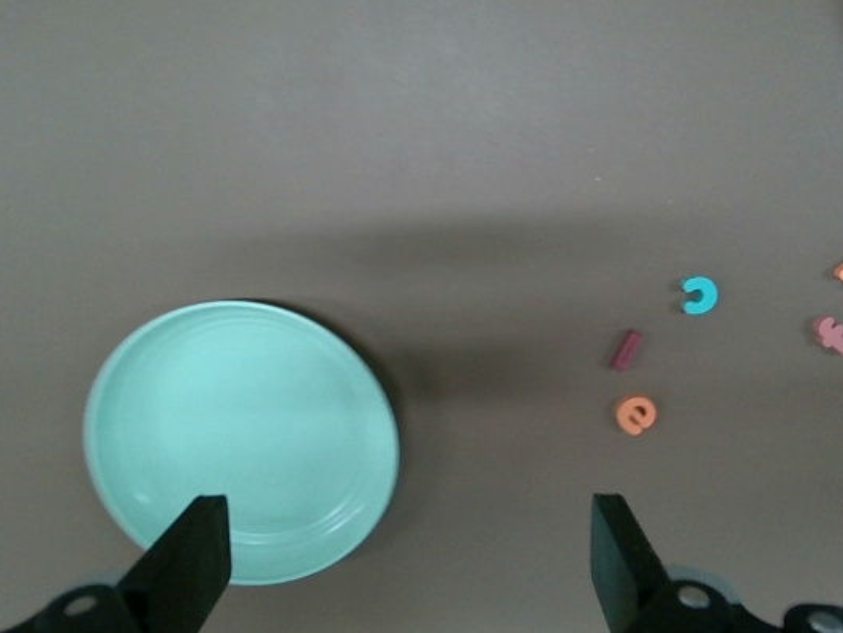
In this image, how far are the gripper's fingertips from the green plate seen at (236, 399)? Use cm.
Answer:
27.5 centimetres
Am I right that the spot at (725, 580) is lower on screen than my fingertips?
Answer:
yes
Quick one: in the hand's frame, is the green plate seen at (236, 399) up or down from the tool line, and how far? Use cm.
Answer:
4.1 centimetres down
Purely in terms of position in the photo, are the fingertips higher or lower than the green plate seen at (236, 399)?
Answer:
lower
